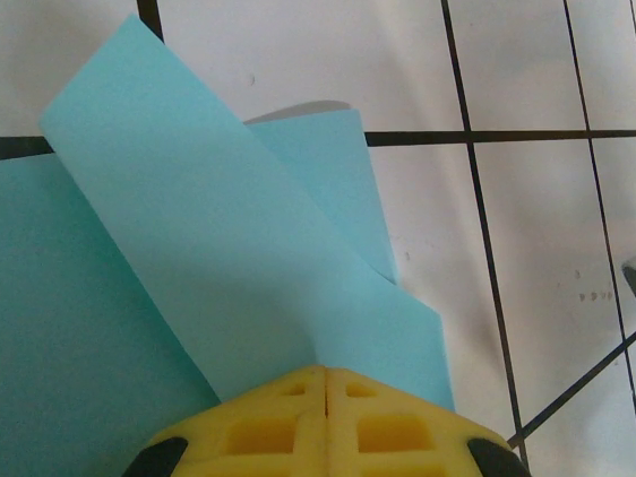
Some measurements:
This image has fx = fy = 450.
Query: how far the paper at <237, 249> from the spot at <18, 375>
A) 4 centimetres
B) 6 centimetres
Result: A)
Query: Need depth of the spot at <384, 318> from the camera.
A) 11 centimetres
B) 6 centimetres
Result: A)
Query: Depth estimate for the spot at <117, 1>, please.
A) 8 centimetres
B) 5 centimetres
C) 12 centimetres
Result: A)
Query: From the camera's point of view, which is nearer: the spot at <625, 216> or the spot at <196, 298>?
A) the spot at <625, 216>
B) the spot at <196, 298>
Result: B)
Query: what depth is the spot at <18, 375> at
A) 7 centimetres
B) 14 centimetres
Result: A)
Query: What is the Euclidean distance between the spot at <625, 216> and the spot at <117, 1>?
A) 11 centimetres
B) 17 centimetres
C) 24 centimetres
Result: C)
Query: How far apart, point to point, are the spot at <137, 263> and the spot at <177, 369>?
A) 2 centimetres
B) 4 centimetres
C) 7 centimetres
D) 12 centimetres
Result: A)
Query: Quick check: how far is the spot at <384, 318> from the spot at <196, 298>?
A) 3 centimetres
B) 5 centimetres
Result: B)
